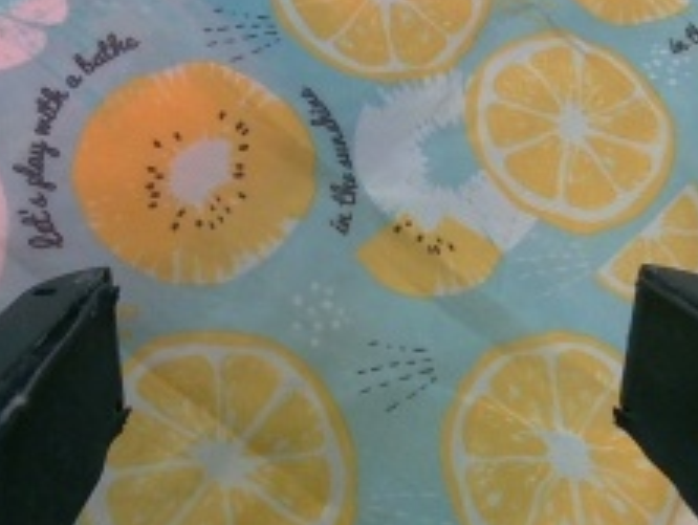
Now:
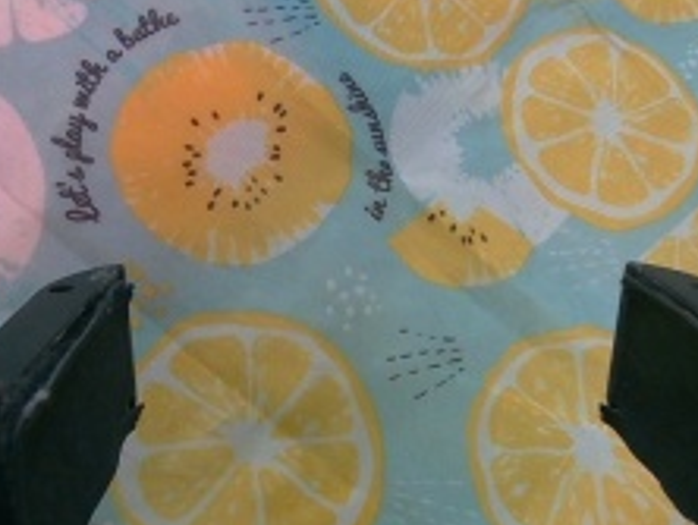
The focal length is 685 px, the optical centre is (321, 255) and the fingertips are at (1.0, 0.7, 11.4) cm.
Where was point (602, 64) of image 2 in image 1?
[565, 68]
